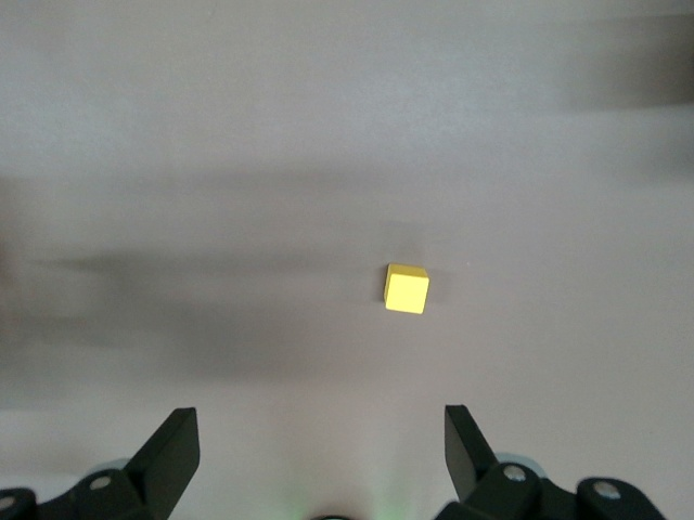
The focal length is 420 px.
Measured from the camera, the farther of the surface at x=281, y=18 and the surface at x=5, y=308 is the surface at x=5, y=308.
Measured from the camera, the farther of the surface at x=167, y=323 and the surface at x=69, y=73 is the surface at x=167, y=323.
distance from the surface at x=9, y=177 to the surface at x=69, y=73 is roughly 0.172 m
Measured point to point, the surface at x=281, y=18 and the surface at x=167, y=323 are 0.447 m apart.
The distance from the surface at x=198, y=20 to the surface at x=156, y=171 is 0.197 m.
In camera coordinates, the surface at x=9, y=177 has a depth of 0.571 m.
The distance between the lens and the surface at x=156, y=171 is 0.560 m.
